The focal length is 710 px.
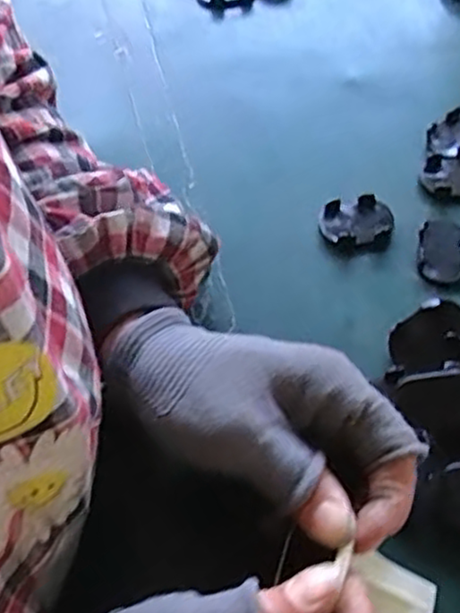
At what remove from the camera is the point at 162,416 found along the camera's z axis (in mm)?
262

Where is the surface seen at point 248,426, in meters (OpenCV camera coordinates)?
(0.007, 0.043, 0.252)

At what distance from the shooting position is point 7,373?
17.7 cm

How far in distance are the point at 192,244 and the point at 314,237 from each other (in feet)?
0.332

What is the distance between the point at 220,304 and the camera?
381 mm

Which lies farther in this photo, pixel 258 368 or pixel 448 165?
pixel 448 165

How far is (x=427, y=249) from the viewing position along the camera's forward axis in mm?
399

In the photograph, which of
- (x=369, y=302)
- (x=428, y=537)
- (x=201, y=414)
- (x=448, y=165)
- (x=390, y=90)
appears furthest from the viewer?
(x=390, y=90)

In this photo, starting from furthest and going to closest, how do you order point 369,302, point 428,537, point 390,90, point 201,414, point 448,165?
1. point 390,90
2. point 448,165
3. point 369,302
4. point 428,537
5. point 201,414

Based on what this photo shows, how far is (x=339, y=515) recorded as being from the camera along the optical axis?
244 millimetres

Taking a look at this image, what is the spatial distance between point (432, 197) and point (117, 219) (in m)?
0.203

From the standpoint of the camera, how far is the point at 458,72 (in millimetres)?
479

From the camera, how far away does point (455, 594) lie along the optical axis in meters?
0.291

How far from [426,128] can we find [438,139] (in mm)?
13

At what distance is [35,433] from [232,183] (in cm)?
26.1

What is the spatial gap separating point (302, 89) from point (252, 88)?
0.033m

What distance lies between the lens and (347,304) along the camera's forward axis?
381 mm

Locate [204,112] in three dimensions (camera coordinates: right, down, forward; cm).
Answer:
(-1.4, -12.2, 47.2)

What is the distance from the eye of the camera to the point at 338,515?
244 mm

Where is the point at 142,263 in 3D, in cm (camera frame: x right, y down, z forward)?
(-3.7, -1.8, 31.6)

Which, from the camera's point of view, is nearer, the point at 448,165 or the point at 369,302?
the point at 369,302

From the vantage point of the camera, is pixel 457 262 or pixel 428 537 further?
pixel 457 262

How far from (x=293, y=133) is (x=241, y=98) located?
0.047m
